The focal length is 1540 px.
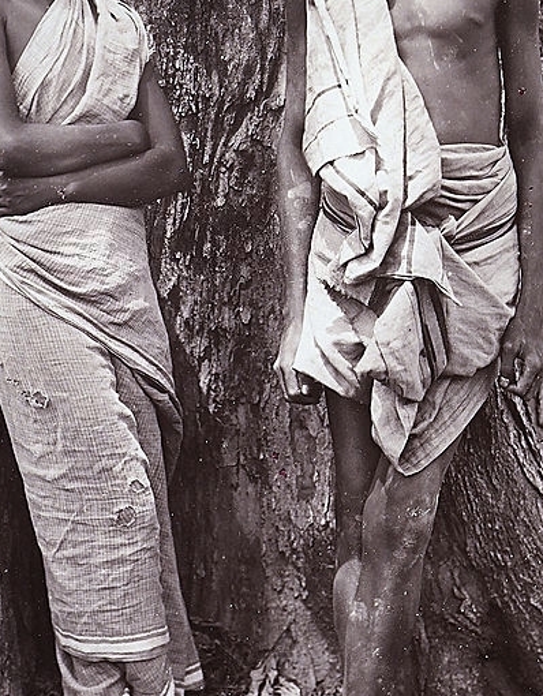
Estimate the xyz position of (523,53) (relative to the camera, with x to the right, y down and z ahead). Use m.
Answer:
(0.57, -0.67, 3.52)

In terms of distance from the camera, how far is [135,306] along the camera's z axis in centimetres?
359

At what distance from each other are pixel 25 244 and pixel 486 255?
1.05m

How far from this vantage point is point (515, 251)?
3588mm

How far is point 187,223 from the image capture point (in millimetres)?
3762

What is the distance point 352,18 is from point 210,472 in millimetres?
1188

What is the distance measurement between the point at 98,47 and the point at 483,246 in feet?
3.26

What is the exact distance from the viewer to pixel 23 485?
12.1 feet

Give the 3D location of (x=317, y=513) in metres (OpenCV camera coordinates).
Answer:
(0.11, 0.41, 3.88)

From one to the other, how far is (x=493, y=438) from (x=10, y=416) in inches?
45.1

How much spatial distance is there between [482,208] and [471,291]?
19 cm

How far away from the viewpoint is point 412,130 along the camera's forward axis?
3.38m

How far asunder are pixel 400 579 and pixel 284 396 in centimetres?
54

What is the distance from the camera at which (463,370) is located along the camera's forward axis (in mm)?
3533

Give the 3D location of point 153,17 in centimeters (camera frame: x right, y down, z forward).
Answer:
(-28, -79, 364)

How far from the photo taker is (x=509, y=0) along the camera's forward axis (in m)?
3.47

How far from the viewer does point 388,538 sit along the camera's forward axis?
356 centimetres

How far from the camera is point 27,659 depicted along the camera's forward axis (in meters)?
3.82
